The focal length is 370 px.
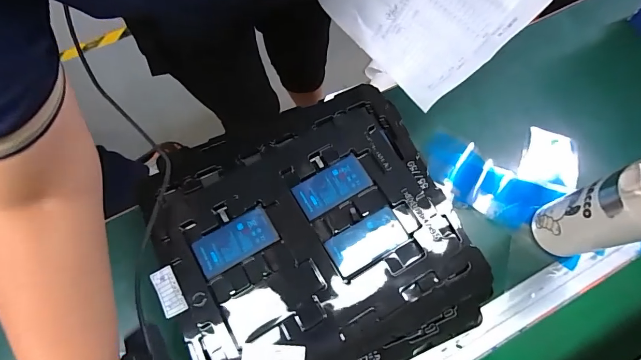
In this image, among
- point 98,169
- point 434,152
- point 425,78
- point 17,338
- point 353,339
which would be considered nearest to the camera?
point 17,338

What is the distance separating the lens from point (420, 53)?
42.3 cm

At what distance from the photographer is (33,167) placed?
0.279m

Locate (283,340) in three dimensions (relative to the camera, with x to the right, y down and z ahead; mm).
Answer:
(-36, 158, 363)

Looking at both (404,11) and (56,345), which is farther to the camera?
(404,11)

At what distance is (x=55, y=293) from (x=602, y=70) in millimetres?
729

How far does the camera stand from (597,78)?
554 millimetres

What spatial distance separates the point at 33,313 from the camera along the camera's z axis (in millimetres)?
280

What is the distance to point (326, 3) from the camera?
1.639ft

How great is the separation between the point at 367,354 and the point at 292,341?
0.079 m

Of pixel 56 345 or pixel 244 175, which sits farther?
pixel 244 175

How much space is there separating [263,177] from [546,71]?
463mm

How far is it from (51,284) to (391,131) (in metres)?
0.370

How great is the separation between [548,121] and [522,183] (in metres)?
0.154

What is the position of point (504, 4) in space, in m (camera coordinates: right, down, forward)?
(0.182, -0.173, 0.365)

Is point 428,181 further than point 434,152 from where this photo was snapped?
No

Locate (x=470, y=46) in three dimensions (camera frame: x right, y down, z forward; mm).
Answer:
(160, -142, 392)

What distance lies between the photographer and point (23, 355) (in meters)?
0.271

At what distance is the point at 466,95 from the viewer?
51.8 cm

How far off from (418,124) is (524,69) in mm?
216

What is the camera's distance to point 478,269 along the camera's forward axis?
39.6cm

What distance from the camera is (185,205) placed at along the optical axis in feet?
1.418

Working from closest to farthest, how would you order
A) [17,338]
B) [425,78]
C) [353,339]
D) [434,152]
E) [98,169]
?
[17,338]
[98,169]
[353,339]
[425,78]
[434,152]
